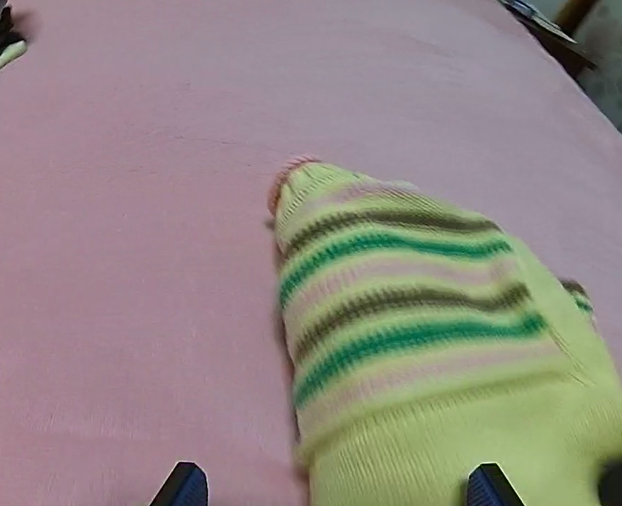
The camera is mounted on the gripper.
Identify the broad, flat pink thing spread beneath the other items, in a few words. A pink cloth or sheet
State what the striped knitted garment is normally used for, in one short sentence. It is normally worn to keep the body warm.
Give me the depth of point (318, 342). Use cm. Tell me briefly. 16 cm, roughly.
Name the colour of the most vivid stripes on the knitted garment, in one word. Green
